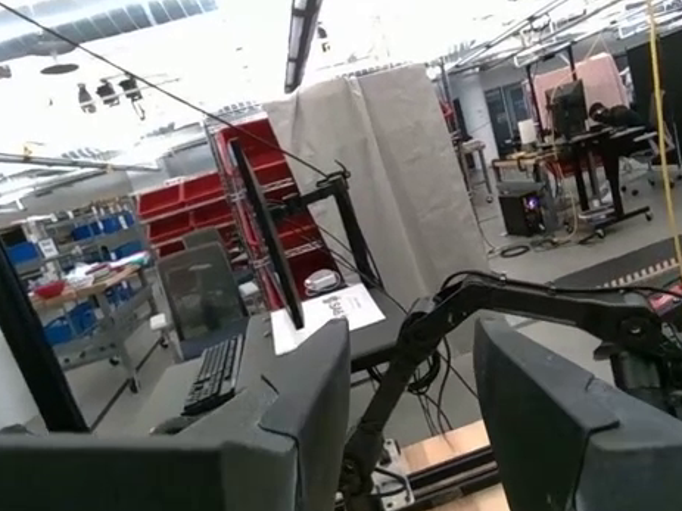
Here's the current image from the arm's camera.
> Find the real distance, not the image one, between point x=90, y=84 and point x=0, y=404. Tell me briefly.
Roughly 3.0 m.
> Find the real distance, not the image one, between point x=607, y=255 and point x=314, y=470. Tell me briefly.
Roughly 4.7 m.
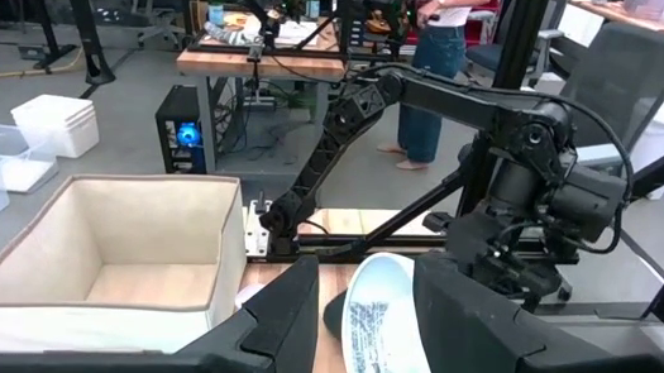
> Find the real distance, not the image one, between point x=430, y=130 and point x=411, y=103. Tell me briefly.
Roughly 2.1 m.
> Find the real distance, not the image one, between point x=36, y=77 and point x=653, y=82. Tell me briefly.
Roughly 4.1 m.
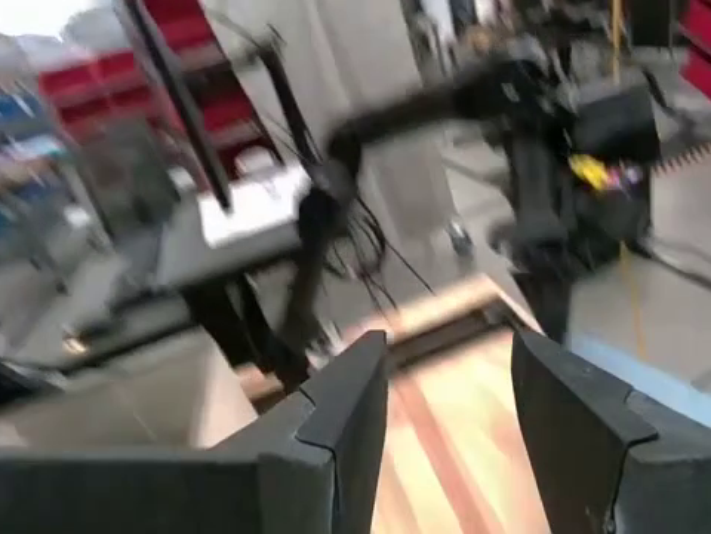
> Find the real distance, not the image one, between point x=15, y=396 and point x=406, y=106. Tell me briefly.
Roughly 0.6 m.
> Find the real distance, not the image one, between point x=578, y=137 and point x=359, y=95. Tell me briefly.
Roughly 2.1 m.
